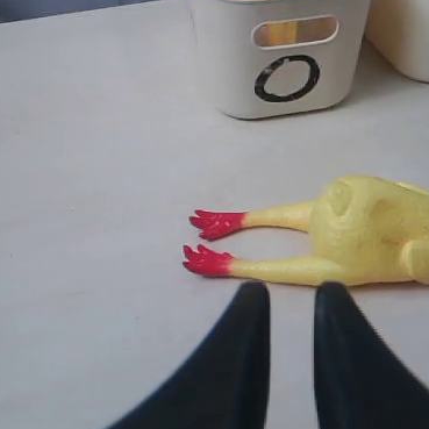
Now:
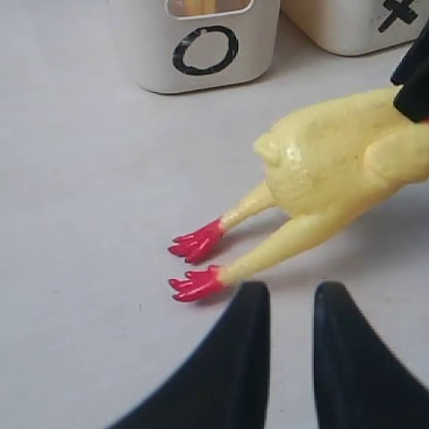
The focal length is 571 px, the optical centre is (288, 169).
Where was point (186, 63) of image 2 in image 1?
[267, 90]
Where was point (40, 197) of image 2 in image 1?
[123, 221]
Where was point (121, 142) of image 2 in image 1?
[201, 168]
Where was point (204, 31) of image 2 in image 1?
[286, 61]
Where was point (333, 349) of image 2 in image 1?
on the gripper
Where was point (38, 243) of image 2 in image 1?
[121, 269]
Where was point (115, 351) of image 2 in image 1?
hidden
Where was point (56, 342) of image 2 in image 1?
[136, 372]
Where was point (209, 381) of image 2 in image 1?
on the gripper
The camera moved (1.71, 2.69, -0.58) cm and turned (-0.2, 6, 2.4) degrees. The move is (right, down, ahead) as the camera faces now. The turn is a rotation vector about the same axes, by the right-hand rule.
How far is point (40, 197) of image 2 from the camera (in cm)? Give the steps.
Same point in image 1: (123, 221)
Lens distortion: small
With the camera's turn undone = (123, 221) rotated by (0.2, -6, -2.4) degrees = (58, 229)
Parallax in y = 229 − 197 = 32 px
Pixels from centre = 229 − 169 = 60 px
Depth = (focal length × move down − pixels from centre × move ahead) / parallax = (571 × 2.69 − 60 × (-0.58)) / 32 = (1535.99 − (-34.8)) / 32 = 1570.79 / 32 = 49.1 cm
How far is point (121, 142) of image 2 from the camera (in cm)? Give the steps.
Same point in image 1: (201, 168)
Lens distortion: small
With the camera's turn undone = (201, 168) rotated by (0.2, -6, -2.4) degrees = (139, 171)
Parallax in y = 171 − 142 = 29 px
Pixels from centre = 171 − 169 = 2 px
Depth = (focal length × move down − pixels from centre × move ahead) / parallax = (571 × 2.69 − 2 × (-0.58)) / 29 = (1535.99 − (-1.16)) / 29 = 1537.15 / 29 = 53.0 cm
